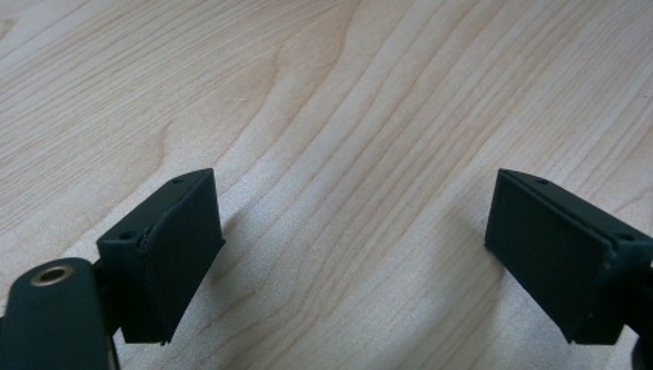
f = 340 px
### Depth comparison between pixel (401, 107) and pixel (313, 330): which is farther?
pixel (401, 107)

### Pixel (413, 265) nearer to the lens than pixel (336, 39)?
yep

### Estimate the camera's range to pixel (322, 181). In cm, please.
11.2 cm

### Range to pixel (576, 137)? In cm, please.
11.9 cm

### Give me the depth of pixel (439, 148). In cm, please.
11.7 cm

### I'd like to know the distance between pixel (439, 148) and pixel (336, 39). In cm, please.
6.4 cm

